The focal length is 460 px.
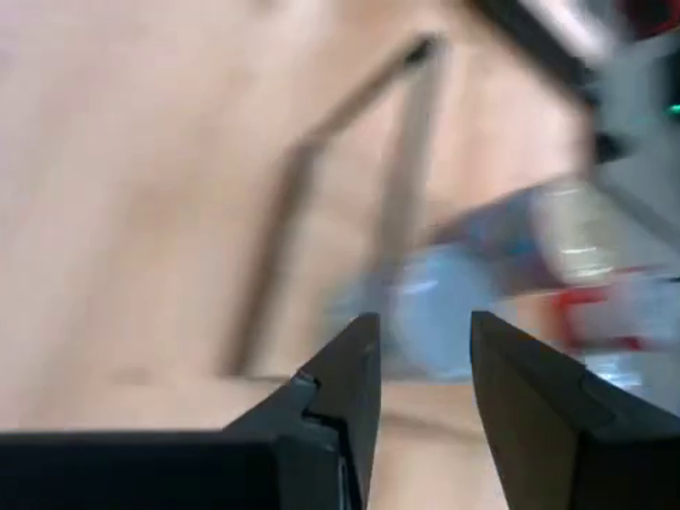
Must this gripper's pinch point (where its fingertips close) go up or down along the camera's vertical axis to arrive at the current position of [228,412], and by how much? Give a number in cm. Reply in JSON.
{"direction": "down", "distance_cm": 9.7}

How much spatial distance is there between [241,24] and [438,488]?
0.457 metres

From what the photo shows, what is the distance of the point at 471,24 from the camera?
592 millimetres

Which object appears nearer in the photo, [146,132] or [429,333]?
[429,333]

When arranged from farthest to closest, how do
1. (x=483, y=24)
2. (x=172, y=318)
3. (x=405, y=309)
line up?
1. (x=483, y=24)
2. (x=172, y=318)
3. (x=405, y=309)

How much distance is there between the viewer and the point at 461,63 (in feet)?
1.851

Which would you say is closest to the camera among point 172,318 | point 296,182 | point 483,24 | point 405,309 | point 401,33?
point 405,309

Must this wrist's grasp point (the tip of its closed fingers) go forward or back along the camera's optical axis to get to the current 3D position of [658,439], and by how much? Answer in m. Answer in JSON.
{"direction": "back", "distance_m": 0.064}

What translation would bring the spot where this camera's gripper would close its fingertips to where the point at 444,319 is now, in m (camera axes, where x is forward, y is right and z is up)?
(0.179, 0.046, -0.023)

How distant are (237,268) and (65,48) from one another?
189mm

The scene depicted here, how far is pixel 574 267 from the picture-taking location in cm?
31.9

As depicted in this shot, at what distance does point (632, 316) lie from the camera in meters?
0.405

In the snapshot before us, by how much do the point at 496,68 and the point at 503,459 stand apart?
624mm

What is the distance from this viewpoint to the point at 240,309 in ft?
1.177

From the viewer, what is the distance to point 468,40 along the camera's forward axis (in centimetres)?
58.1

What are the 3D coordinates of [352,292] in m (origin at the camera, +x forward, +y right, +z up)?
(0.362, 0.010, -0.029)

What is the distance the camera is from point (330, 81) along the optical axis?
1.467ft

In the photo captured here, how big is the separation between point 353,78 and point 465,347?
11.86 inches

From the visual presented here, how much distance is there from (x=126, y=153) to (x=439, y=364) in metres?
0.258

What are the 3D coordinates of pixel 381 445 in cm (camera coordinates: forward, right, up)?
(40.3, 3.7, -16.7)

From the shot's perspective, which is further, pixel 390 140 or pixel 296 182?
pixel 390 140

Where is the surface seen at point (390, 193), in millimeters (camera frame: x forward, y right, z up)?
(405, 45, 54)

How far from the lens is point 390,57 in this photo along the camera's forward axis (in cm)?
49.9

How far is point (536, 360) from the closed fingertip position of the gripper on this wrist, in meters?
0.035

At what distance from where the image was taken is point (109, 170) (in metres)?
0.329

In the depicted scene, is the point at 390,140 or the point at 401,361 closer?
the point at 401,361

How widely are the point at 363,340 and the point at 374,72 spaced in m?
0.447
